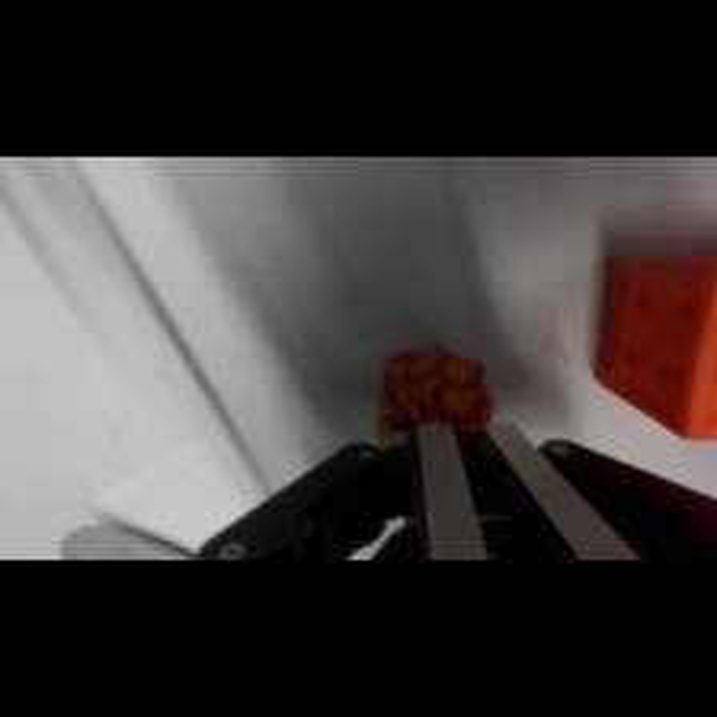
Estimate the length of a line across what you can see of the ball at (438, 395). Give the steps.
Real size ~ 4.0 cm
Endpoints: (382, 395), (488, 395)
Size in pixels = 488 - 382 = 106 px
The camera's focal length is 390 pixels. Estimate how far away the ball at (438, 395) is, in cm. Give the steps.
Distance from the camera = focal length * real size / size in pixels = 390 * 4.0 / 106 = 14.7 cm
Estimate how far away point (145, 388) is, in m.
0.177
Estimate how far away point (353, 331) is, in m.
0.166
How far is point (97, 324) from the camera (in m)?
0.169
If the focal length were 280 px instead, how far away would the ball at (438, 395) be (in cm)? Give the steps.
Distance from the camera = focal length * real size / size in pixels = 280 * 4.0 / 106 = 10.6 cm
